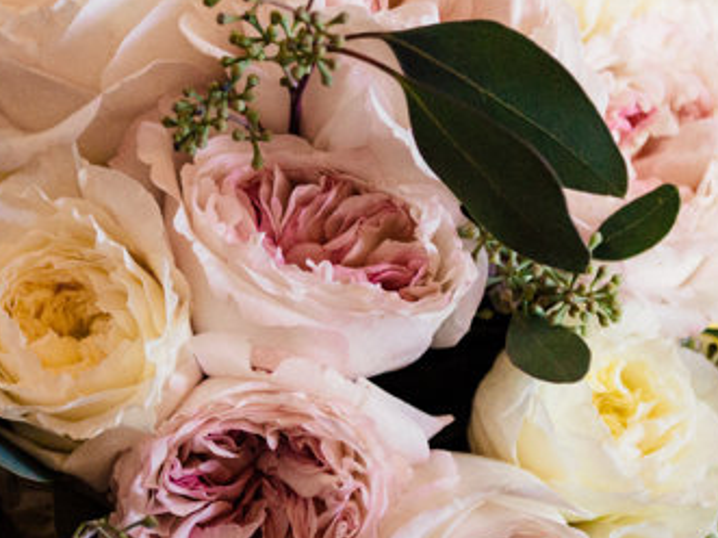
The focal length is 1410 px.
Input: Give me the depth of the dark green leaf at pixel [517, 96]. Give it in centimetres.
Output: About 28.8 cm
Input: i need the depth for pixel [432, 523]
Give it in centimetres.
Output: About 30.2 cm
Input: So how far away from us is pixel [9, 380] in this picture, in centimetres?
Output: About 30.4 cm
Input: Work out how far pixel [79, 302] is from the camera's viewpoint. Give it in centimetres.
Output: About 31.5 cm
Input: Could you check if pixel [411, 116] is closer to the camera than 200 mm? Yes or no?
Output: No
